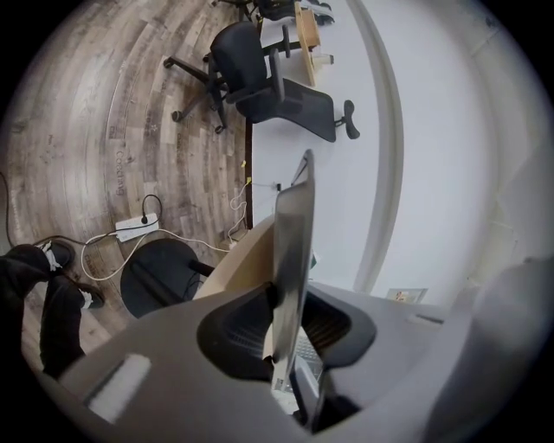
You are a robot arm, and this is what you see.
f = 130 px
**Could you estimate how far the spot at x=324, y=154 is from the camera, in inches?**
Approx. 40.5 in

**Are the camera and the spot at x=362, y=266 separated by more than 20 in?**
Yes

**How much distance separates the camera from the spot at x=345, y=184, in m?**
Approx. 1.041 m

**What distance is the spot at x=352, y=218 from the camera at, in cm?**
Approx. 109.5 cm

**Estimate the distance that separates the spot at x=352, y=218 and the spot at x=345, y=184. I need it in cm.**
Approx. 31.0 cm

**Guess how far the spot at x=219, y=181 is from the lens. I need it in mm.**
Approx. 1027 mm

